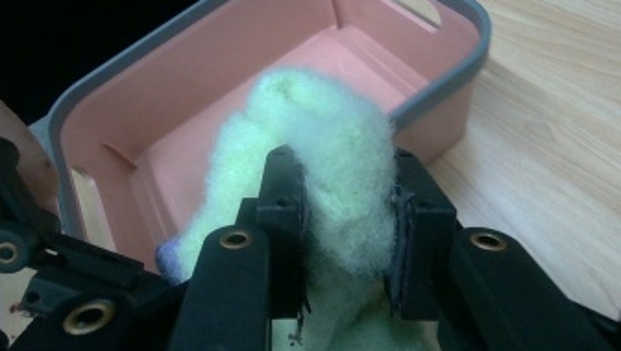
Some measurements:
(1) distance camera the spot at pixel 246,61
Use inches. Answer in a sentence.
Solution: The camera sees the spot at pixel 246,61 at a depth of 14.1 inches.
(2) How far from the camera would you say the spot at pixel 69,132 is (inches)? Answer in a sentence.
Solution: The range from the camera to the spot at pixel 69,132 is 11.7 inches.
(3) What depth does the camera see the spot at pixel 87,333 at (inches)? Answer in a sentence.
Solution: The image puts the spot at pixel 87,333 at a depth of 2.0 inches.
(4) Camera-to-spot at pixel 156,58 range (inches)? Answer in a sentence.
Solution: The depth of the spot at pixel 156,58 is 12.4 inches.
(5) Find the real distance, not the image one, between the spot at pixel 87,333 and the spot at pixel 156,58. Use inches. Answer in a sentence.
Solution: The straight-line distance between the spot at pixel 87,333 and the spot at pixel 156,58 is 11.9 inches.
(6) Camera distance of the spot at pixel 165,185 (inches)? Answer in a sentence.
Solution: The distance between the lens and the spot at pixel 165,185 is 13.2 inches.
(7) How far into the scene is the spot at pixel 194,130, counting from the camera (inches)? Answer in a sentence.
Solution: Measured from the camera, the spot at pixel 194,130 is 14.0 inches away.
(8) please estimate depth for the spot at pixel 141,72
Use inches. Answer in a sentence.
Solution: The range from the camera to the spot at pixel 141,72 is 12.4 inches.
